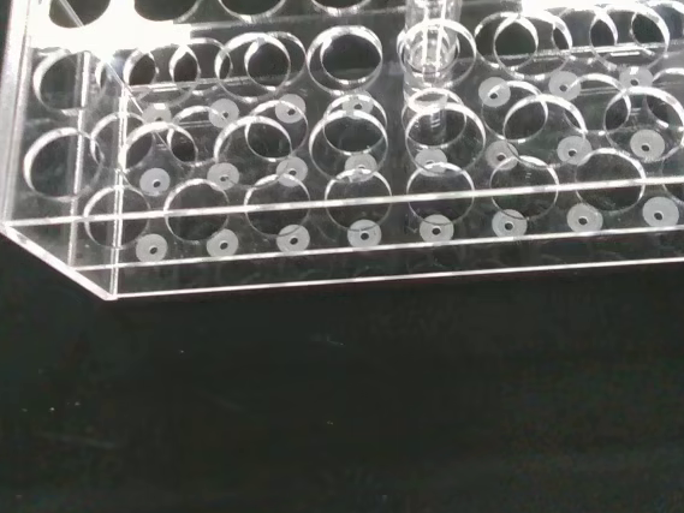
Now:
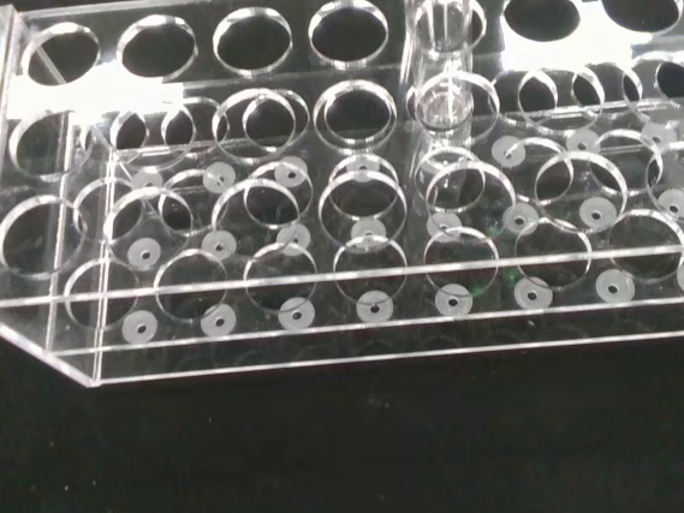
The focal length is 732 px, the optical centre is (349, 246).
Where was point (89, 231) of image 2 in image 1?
[106, 160]
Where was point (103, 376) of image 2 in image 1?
[120, 291]
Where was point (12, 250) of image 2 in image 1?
[38, 176]
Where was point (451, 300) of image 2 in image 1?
[434, 229]
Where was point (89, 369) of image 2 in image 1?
[106, 284]
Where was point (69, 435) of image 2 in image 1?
[91, 343]
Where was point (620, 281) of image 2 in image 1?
[590, 214]
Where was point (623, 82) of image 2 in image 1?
[592, 29]
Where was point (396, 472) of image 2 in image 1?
[379, 381]
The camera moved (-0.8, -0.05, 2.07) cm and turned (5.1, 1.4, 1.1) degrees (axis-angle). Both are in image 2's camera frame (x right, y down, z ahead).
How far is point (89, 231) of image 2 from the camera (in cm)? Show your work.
In image 1: (106, 160)
Lens distortion: small
Corrected for the turn = (106, 160) rotated by (-5.1, -1.4, -1.1) degrees = (87, 230)
Disparity in x = 87 - 89 = -2 px, too small to triangulate
Depth: about 19.0 cm
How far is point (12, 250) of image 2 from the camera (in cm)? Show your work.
In image 1: (38, 176)
Lens distortion: small
Corrected for the turn = (38, 176) rotated by (-5.1, -1.4, -1.1) degrees = (17, 247)
Disparity in x = 17 - 12 = 5 px, too small to triangulate
Depth: about 16.8 cm
